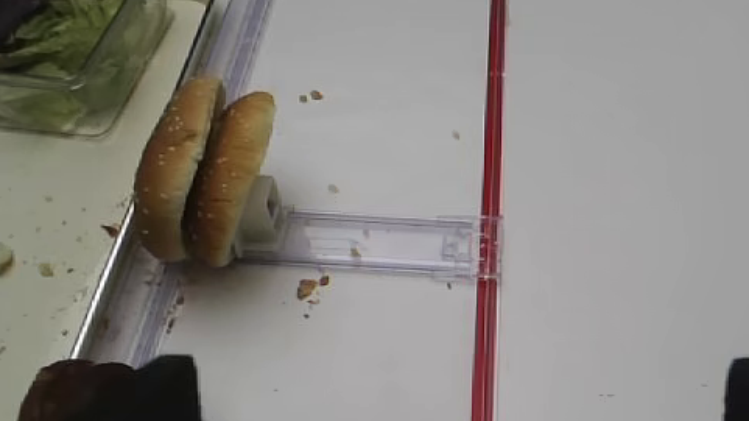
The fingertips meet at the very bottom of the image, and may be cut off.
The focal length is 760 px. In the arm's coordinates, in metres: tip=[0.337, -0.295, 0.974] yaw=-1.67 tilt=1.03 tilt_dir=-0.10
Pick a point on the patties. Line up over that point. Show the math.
Patties: at (59, 401)
Where the gripper would land: below the picture
Error right in the picture: about -0.152 m
Error up in the picture: about 0.072 m
Picture right, in the arm's axes = (cos(yaw), sin(yaw)) = (cos(-1.67), sin(-1.67)) = (-0.099, -0.995)
Picture up, in the arm's axes = (-sin(yaw), cos(yaw)) = (0.995, -0.099)
Move = error right * picture right + error up * picture up = -0.152 * (-0.099, -0.995) + 0.072 * (0.995, -0.099) = (0.087, 0.144) m
Target = tip + move = (0.337, -0.295) + (0.087, 0.144) = (0.424, -0.151) m
Length of the move = sqrt(0.087^2 + 0.144^2) = 0.168 m
Already lined up (within 0.02 m)? 0.168 >= 0.02, so no
